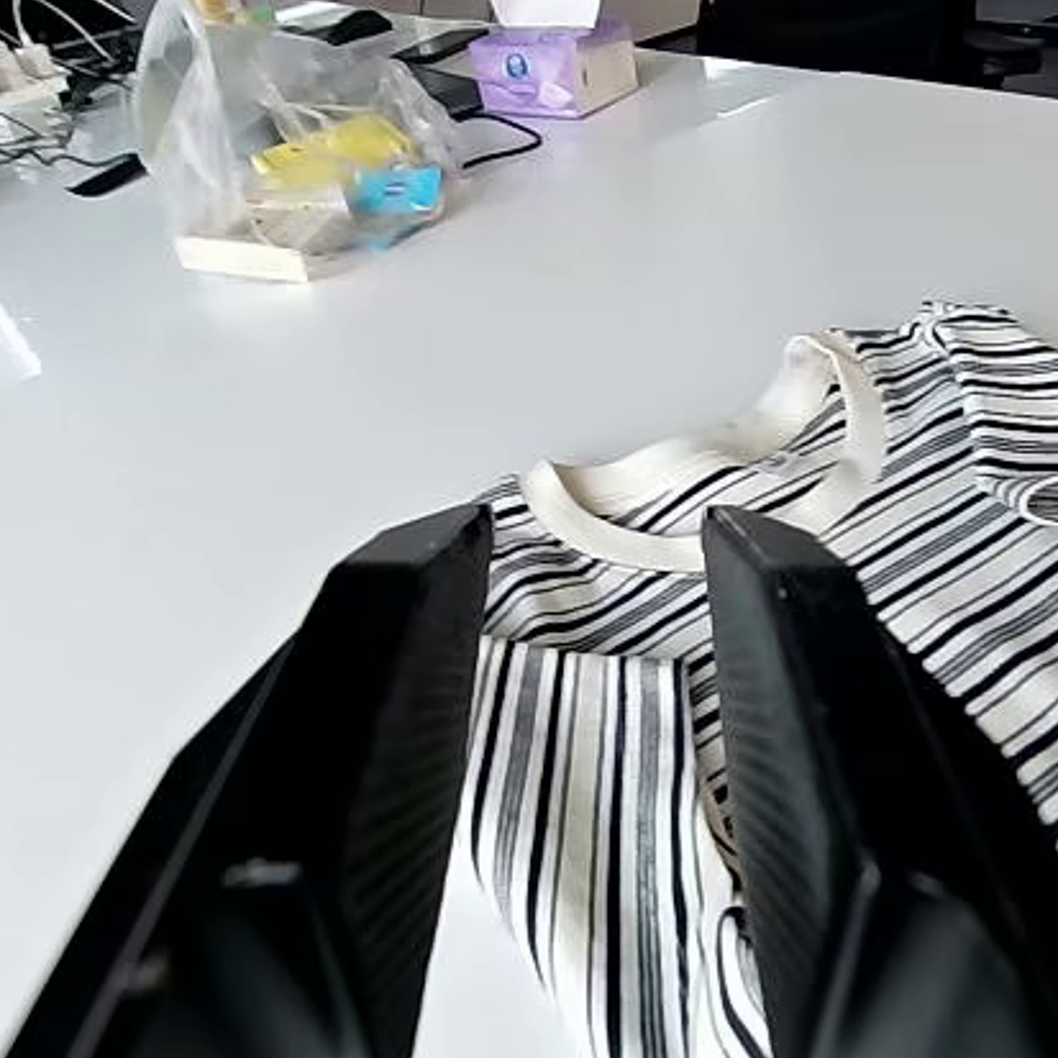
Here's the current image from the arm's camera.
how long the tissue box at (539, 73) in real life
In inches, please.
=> 6
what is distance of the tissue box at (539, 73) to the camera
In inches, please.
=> 27
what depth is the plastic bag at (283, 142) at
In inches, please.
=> 19
